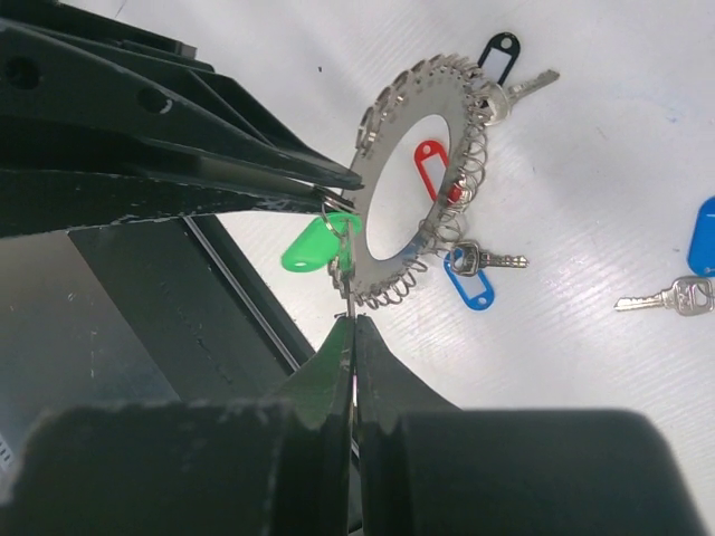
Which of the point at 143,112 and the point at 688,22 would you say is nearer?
the point at 143,112

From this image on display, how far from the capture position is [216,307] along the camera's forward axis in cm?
40.4

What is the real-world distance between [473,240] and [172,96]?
0.22 metres

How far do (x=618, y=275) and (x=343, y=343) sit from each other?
0.783 ft

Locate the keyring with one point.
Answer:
(425,95)

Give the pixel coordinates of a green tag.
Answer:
(316,246)

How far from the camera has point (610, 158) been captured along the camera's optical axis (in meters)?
0.27

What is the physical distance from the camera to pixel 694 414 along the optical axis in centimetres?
28.0

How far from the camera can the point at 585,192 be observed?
276 millimetres

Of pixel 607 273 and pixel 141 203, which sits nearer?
pixel 141 203

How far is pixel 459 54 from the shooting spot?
28.6cm

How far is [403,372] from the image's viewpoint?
9.4 centimetres

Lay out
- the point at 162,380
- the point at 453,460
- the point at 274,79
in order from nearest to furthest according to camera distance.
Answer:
the point at 453,460
the point at 274,79
the point at 162,380

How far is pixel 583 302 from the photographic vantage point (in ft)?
0.95

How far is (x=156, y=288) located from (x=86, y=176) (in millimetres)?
319

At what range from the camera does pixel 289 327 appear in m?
0.38

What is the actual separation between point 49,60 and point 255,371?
32.4 centimetres

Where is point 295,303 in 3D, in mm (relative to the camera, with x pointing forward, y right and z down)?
(375, -54, 25)

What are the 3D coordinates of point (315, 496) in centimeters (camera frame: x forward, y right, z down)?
(5.3, -0.5, 2.7)
